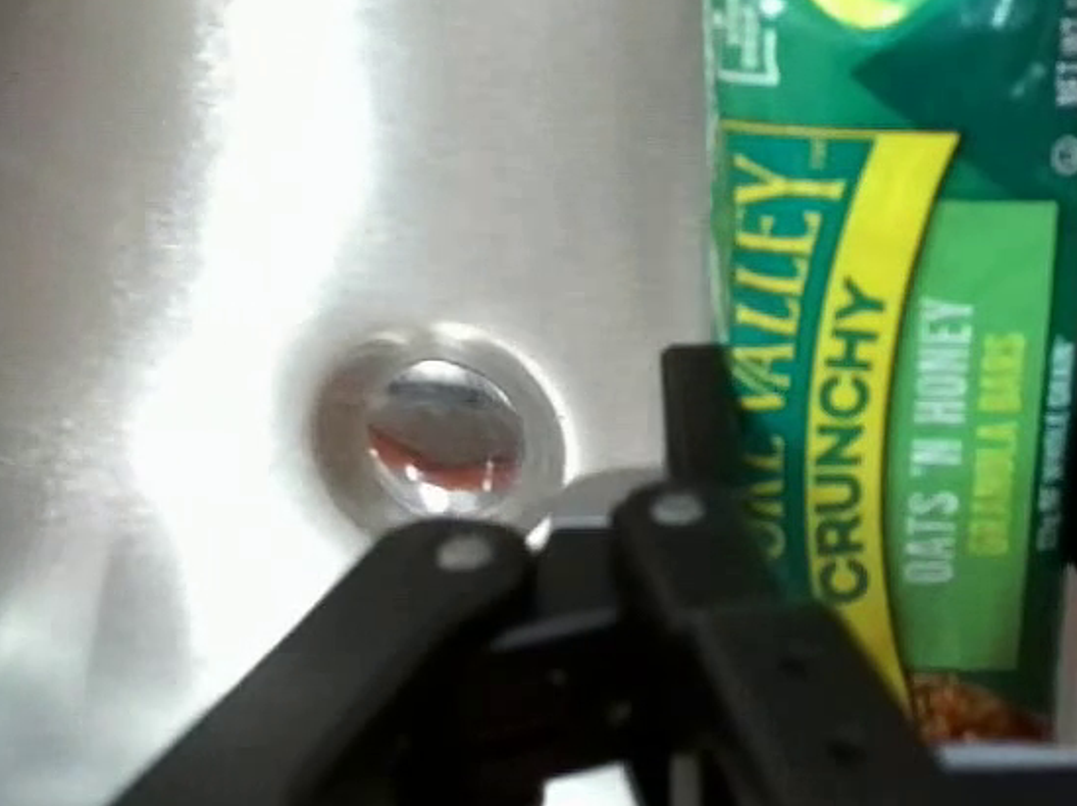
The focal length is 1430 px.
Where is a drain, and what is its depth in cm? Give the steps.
Location: (436, 432)
Edges: (314, 429), (559, 426)
Size in the image = sqrt((559 - 314)^2 + (429 - 426)^2) = 245 px
Actual size: about 6.5 cm
Depth = focal length * actual size / size in the image = 1430 * 6.5 / 245 = 37.9 cm
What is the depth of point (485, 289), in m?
0.345
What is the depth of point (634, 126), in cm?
32.4
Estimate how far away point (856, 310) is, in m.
0.145
